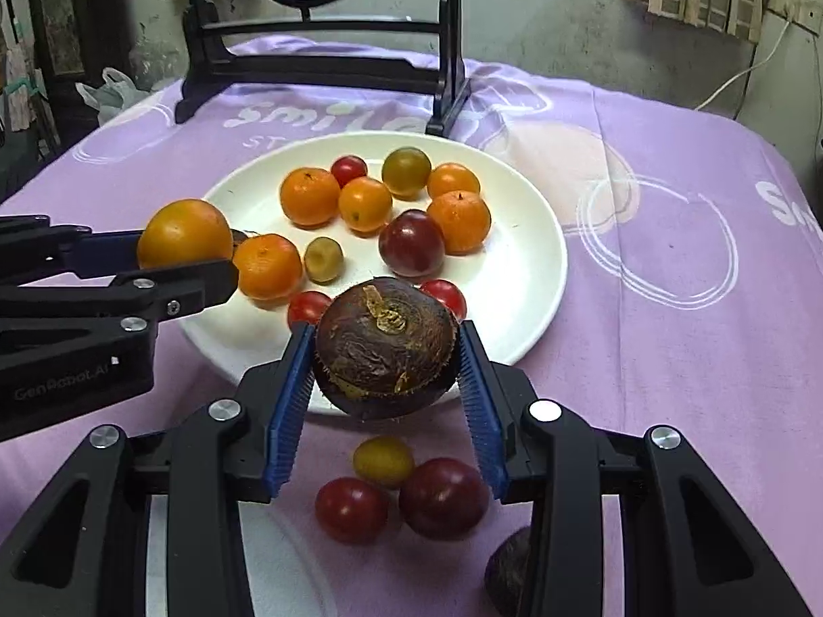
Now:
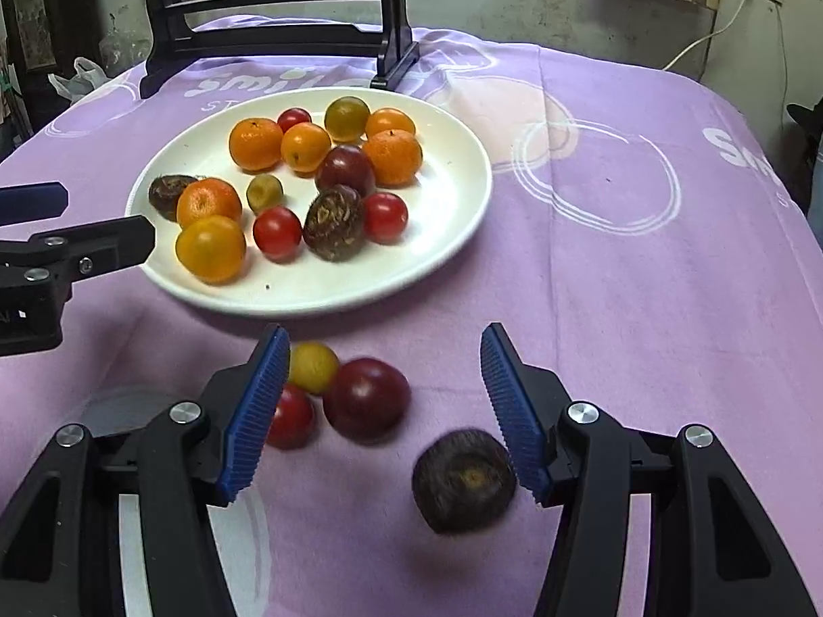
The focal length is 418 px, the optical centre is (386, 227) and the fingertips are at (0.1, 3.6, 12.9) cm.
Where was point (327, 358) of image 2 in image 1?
[403, 454]
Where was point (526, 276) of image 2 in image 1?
[595, 356]
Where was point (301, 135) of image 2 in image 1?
[361, 192]
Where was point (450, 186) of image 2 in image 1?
[518, 254]
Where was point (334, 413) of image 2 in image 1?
[410, 511]
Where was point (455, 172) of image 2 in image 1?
[522, 237]
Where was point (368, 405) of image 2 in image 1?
[445, 507]
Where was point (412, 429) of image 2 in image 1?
[488, 529]
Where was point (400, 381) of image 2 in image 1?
[479, 482]
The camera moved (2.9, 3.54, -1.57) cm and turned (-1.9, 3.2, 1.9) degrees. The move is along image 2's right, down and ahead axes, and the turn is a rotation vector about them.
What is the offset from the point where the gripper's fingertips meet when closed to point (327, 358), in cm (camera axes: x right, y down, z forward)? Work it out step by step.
In image 1: (403, 454)
Lens distortion: too large to triangulate
Depth ~ 18.6 cm
Right of the camera ~ -2.7 cm
Down from the camera ~ 6.1 cm
Offset = (right, down, depth) - fingertips = (-2.7, 6.1, 18.6) - (0.1, 3.6, 12.9) = (-2.8, 2.5, 5.7) cm
Between the fingers? no
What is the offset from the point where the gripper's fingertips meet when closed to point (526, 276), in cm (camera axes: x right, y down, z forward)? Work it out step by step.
In image 1: (595, 356)
Lens distortion: too large to triangulate
Depth ~ 23.9 cm
Right of the camera ~ 8.4 cm
Down from the camera ~ 3.0 cm
Offset = (right, down, depth) - fingertips = (8.4, 3.0, 23.9) - (0.1, 3.6, 12.9) = (8.3, -0.6, 11.0) cm
Between the fingers? no
